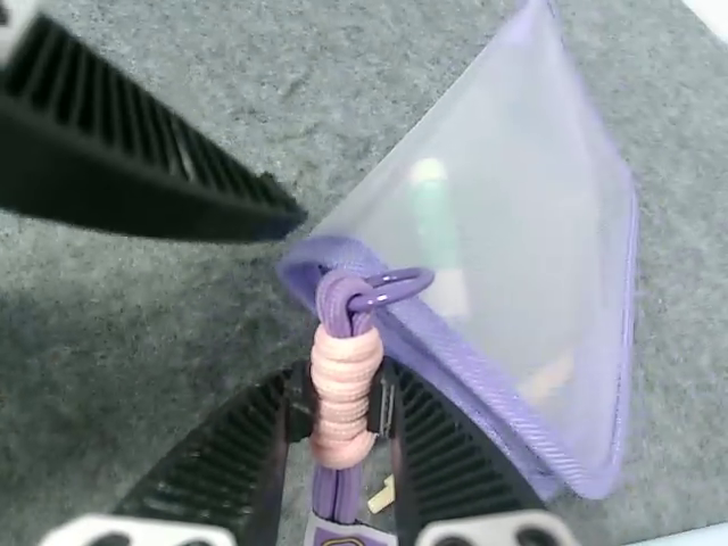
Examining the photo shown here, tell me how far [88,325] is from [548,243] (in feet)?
0.726

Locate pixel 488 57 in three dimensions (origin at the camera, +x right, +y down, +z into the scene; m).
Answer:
(0.071, -0.136, 0.323)

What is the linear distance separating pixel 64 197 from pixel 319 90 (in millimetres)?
220

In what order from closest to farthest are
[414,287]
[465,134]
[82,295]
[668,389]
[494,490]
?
[494,490] < [414,287] < [82,295] < [668,389] < [465,134]

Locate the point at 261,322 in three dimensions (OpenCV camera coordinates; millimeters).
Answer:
(-50, 21, 224)

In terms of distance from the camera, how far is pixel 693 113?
350 mm

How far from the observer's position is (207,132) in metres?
0.257

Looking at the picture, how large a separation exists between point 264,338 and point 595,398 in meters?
0.154

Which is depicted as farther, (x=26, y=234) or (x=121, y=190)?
(x=26, y=234)

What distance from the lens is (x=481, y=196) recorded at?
27.6 centimetres

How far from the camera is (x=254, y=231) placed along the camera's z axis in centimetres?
10.9

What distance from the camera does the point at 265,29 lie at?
29.2cm

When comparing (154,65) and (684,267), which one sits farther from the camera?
(684,267)

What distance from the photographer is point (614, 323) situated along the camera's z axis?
0.261 metres

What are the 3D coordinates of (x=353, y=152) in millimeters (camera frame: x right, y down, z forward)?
(-12, -64, 272)

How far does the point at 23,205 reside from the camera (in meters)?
0.082

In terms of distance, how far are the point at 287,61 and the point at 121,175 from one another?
226mm

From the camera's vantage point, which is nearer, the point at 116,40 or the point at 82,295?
the point at 82,295

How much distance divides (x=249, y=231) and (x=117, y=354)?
0.430ft

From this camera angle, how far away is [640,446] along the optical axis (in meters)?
0.242

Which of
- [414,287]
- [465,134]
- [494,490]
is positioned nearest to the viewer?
[494,490]

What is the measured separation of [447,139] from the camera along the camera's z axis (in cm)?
28.9

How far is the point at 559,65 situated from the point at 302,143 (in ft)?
0.608
